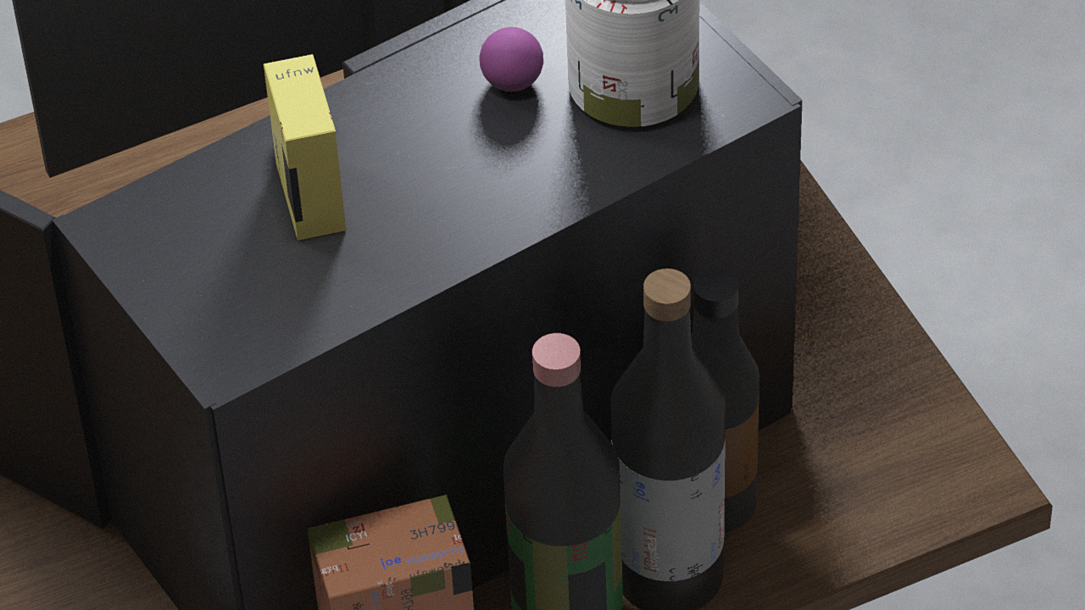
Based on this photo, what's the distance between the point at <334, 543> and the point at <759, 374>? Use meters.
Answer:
0.32 m.
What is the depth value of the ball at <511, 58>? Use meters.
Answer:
2.32 m.
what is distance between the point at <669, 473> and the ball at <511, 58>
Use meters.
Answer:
0.29 m.
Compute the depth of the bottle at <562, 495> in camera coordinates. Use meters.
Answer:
2.28 m.
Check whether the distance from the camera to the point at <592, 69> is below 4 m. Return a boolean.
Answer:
True
